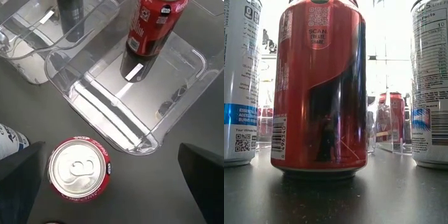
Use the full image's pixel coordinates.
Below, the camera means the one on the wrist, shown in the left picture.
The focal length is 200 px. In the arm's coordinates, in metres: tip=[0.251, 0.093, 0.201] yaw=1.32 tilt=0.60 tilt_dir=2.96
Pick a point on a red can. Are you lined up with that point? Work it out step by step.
Red can: pixel (78, 169)
Going straight down, the gripper lands at: (109, 153)
Offset right in the image ≈ -0.030 m
Offset up in the image ≈ -0.016 m
Image right, in the arm's axes = (cos(yaw), sin(yaw)) = (cos(1.32), sin(1.32)) = (0.248, 0.969)
Image up, in the arm's axes = (-sin(yaw), cos(yaw)) = (-0.969, 0.248)
Move = offset right * image right + offset up * image up = -0.030 * (0.248, 0.969) + (-0.016) * (-0.969, 0.248) = (0.008, -0.033) m
Target = tip + move = (0.251, 0.093) + (0.008, -0.033) = (0.259, 0.060) m
Length of the move = sqrt(0.008^2 + (-0.033)^2) = 0.034 m
Lined up (within 0.02 m)? 0.034 >= 0.02, so no
